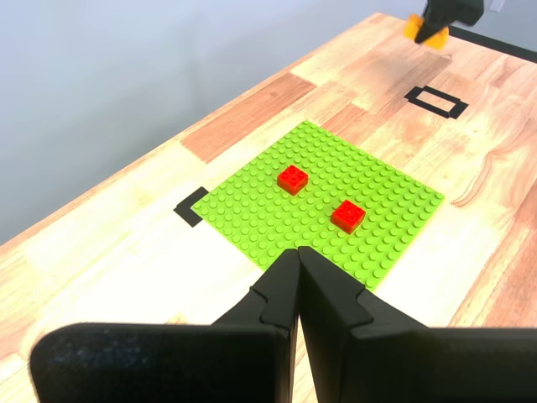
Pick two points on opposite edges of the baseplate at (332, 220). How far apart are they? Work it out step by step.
Real span ≈ 25.3 cm
Opposite edges: (240, 170), (398, 256)
Span in pixels = √((398 − 240)² + (256 − 170)²) = 180 px
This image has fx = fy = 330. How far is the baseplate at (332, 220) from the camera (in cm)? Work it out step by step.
Depth = focal length × real span ÷ span in pixels = 330 × 25.3 ÷ 180 = 46.4 cm
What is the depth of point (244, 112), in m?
0.596
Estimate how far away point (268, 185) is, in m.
0.482
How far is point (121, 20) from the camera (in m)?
0.894
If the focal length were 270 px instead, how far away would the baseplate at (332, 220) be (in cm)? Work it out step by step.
Depth = focal length × real span ÷ span in pixels = 270 × 25.3 ÷ 180 = 38.0 cm
